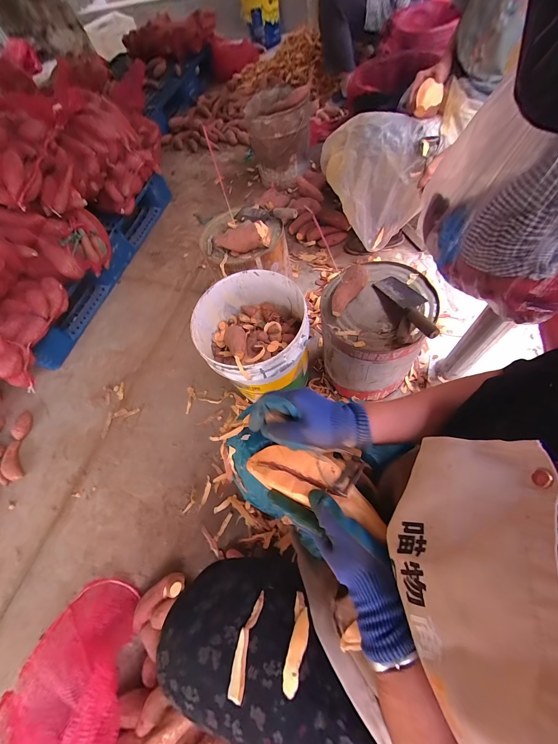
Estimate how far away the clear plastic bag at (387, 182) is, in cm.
84.5
